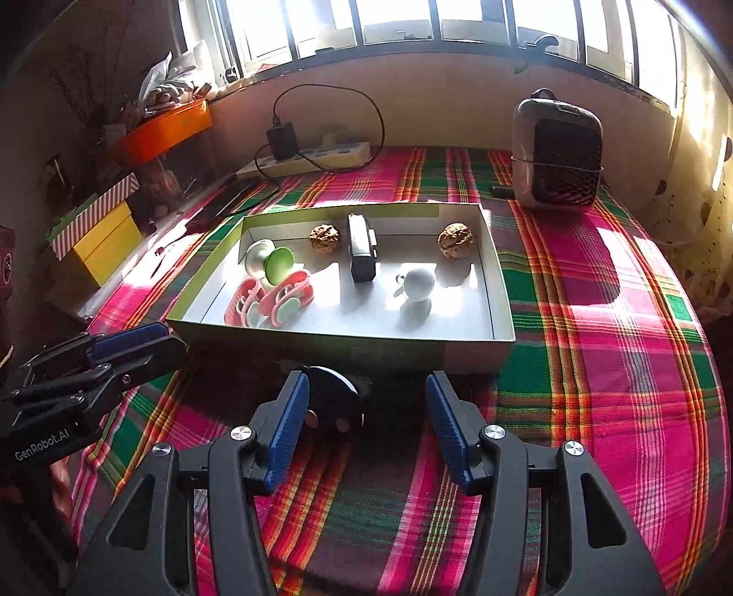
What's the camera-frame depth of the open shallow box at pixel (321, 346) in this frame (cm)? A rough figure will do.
Approximately 16 centimeters
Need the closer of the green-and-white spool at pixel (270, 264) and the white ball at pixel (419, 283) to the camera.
The white ball
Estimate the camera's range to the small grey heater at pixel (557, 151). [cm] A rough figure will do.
Approximately 21 centimeters
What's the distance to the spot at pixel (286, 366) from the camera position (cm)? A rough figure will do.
Approximately 16 centimeters
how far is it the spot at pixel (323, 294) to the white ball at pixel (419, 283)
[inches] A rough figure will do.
Approximately 3 inches
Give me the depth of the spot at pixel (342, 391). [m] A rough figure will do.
Approximately 0.13 meters
